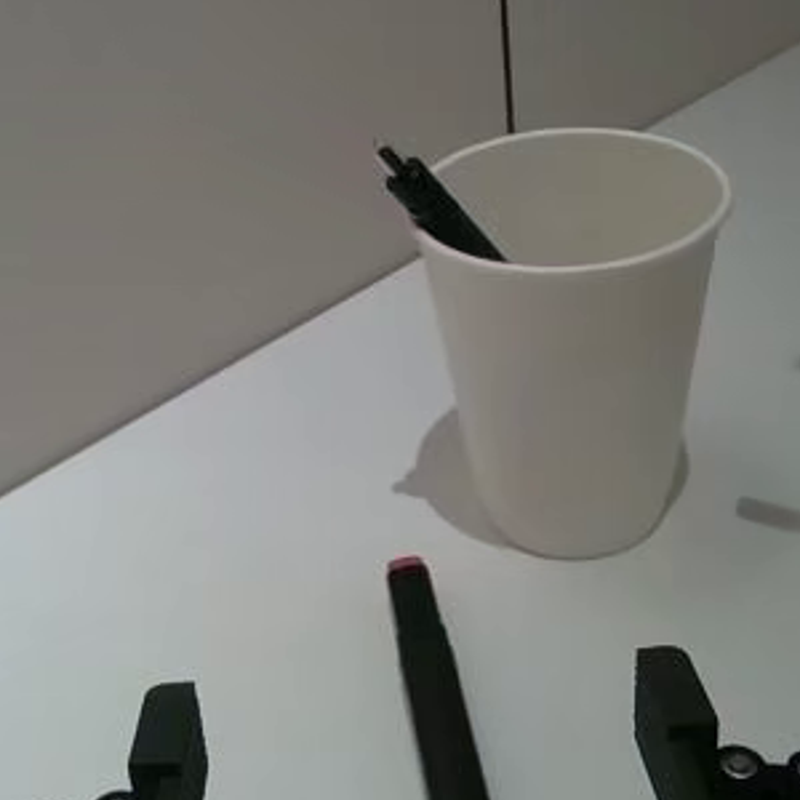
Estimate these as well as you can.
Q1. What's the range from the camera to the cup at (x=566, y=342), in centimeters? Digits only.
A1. 26.7

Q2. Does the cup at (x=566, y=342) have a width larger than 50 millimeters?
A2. Yes

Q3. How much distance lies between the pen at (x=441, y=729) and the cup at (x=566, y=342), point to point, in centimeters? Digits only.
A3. 10.3

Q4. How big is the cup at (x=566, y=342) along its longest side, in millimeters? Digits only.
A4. 127

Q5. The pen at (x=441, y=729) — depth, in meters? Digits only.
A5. 0.265

